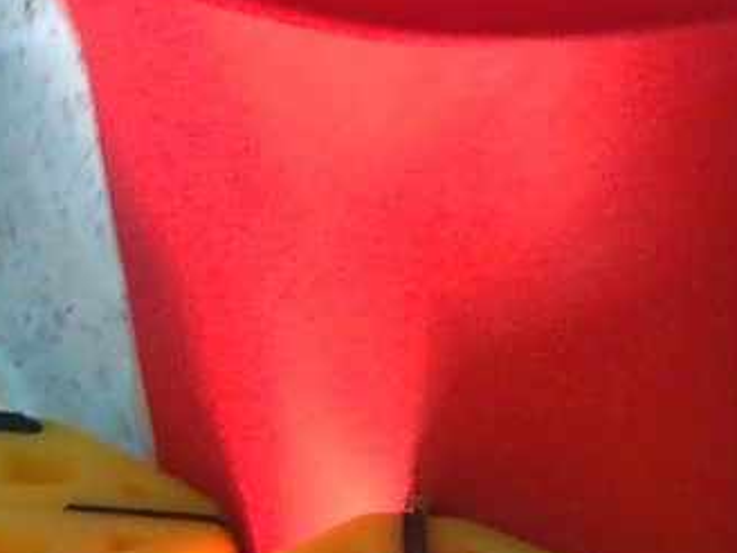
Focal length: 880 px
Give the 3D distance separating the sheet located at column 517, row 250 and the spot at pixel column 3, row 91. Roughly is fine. It's about 4 inches.
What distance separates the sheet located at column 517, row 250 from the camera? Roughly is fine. Close to 3 inches.
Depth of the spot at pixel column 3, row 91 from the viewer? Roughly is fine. The depth is 5 inches.
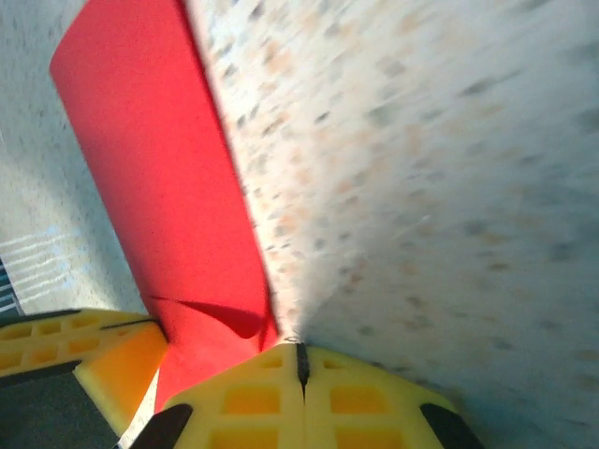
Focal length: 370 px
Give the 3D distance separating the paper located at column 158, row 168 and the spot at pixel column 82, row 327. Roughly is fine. It's about 3 inches.
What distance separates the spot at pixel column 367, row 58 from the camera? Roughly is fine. Close to 2 inches.
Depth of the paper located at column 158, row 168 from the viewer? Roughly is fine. The depth is 4 inches.
